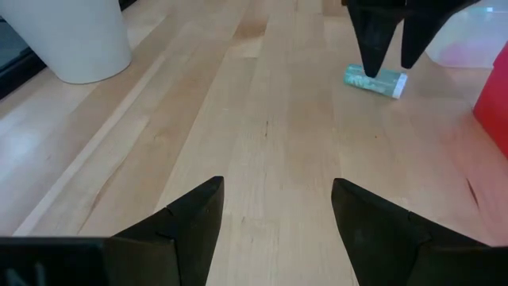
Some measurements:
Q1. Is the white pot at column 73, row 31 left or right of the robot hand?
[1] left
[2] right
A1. 1

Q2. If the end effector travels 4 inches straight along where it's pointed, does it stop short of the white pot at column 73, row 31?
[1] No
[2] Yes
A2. 2

